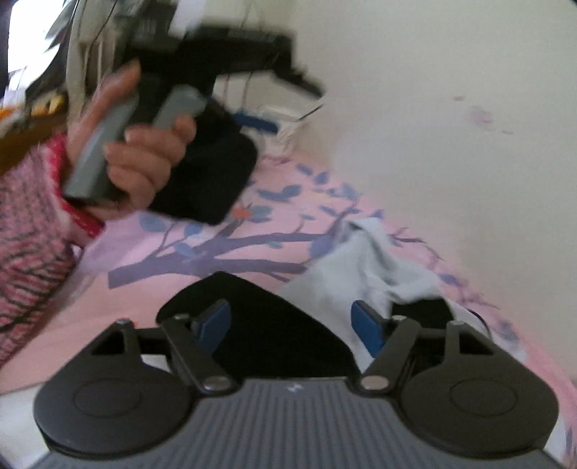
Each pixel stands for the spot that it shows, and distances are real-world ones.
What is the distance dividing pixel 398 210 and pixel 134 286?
1.249 feet

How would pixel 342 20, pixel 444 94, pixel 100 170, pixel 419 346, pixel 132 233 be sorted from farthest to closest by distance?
pixel 342 20 > pixel 444 94 > pixel 132 233 > pixel 100 170 > pixel 419 346

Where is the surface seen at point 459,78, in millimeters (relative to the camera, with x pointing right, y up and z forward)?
(217, 218, 264)

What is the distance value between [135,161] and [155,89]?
6.0 cm

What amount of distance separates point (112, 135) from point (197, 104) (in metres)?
0.071

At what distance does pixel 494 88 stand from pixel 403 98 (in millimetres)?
144

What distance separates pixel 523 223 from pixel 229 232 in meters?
0.370

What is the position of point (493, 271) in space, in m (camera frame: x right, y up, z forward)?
(0.272, -0.042, 0.300)

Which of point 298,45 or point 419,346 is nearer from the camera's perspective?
point 419,346

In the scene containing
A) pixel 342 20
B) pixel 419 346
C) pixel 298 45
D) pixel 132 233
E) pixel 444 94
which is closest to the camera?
pixel 419 346

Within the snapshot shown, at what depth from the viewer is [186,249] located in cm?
26.2

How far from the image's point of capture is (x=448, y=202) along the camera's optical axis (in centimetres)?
33.8

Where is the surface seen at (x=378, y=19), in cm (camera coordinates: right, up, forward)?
(13.1, 36.2, 31.3)

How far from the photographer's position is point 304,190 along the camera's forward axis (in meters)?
0.428

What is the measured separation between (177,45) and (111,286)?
0.681 ft

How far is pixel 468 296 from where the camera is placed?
0.323 meters

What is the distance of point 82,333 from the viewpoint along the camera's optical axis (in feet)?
0.517

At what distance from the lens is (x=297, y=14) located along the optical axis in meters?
0.423

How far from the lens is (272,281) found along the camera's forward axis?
262mm

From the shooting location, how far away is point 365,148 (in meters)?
0.421

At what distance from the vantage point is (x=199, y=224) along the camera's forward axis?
296 millimetres

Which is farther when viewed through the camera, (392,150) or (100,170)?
(392,150)

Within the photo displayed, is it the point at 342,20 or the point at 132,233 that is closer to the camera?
the point at 132,233
